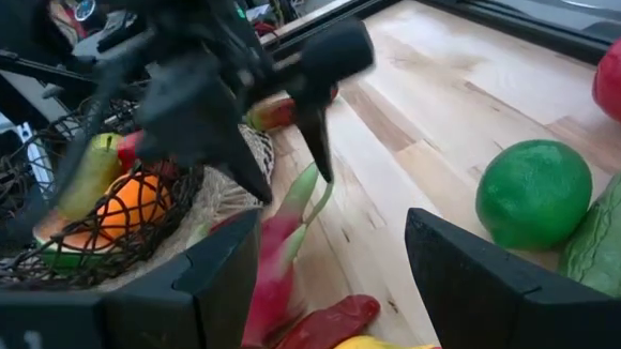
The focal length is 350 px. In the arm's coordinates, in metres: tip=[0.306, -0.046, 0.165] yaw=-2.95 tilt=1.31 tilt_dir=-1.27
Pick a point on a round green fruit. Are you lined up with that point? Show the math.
Round green fruit: pixel (534, 193)
Spot straight below the gripper: below the image
Error right in the image ≈ 0.102 m
Error up in the image ≈ 0.091 m
Image right, in the arm's axes = (cos(yaw), sin(yaw)) = (cos(-2.95), sin(-2.95)) = (-0.982, -0.190)
Image up, in the arm's axes = (-sin(yaw), cos(yaw)) = (0.190, -0.982)
Move = error right · image right + error up · image up = 0.102 · (-0.982, -0.190) + 0.091 · (0.190, -0.982) = (-0.083, -0.109) m
New position = tip + move = (0.306, -0.046) + (-0.083, -0.109) = (0.223, -0.155) m
Length of the move = √((-0.083)² + (-0.109)²) = 0.137 m
Lined up (within 0.02 m)? 0.137 ≥ 0.02, so no
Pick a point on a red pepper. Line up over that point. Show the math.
Red pepper: pixel (334, 323)
Spot straight below the gripper: below the image
Error right in the image ≈ -0.044 m
Error up in the image ≈ 0.052 m
Image right, in the arm's axes = (cos(yaw), sin(yaw)) = (cos(-2.95), sin(-2.95)) = (-0.982, -0.190)
Image up, in the arm's axes = (-sin(yaw), cos(yaw)) = (0.190, -0.982)
Move = error right · image right + error up · image up = -0.044 · (-0.982, -0.190) + 0.052 · (0.190, -0.982) = (0.053, -0.043) m
New position = tip + move = (0.306, -0.046) + (0.053, -0.043) = (0.359, -0.089) m
Length of the move = √(0.053² + (-0.043)²) = 0.068 m
Lined up to begin with (within 0.02 m)? 0.068 ≥ 0.02, so no
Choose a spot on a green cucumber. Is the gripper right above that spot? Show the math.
Green cucumber: pixel (601, 257)
Spot straight below the gripper: below the image
Error right in the image ≈ 0.120 m
Error up in the image ≈ 0.054 m
Image right, in the arm's axes = (cos(yaw), sin(yaw)) = (cos(-2.95), sin(-2.95)) = (-0.982, -0.190)
Image up, in the arm's axes = (-sin(yaw), cos(yaw)) = (0.190, -0.982)
Move = error right · image right + error up · image up = 0.120 · (-0.982, -0.190) + 0.054 · (0.190, -0.982) = (-0.108, -0.076) m
New position = tip + move = (0.306, -0.046) + (-0.108, -0.076) = (0.198, -0.122) m
Length of the move = √((-0.108)² + (-0.076)²) = 0.132 m
Lined up (within 0.02 m)? 0.132 ≥ 0.02, so no
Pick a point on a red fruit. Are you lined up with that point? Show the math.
Red fruit: pixel (617, 76)
Spot straight below the gripper: below the image
Error right in the image ≈ 0.204 m
Error up in the image ≈ 0.179 m
Image right, in the arm's axes = (cos(yaw), sin(yaw)) = (cos(-2.95), sin(-2.95)) = (-0.982, -0.190)
Image up, in the arm's axes = (-sin(yaw), cos(yaw)) = (0.190, -0.982)
Move = error right · image right + error up · image up = 0.204 · (-0.982, -0.190) + 0.179 · (0.190, -0.982) = (-0.166, -0.215) m
New position = tip + move = (0.306, -0.046) + (-0.166, -0.215) = (0.140, -0.261) m
Length of the move = √((-0.166)² + (-0.215)²) = 0.272 m
Lined up (within 0.02 m)? 0.272 ≥ 0.02, so no
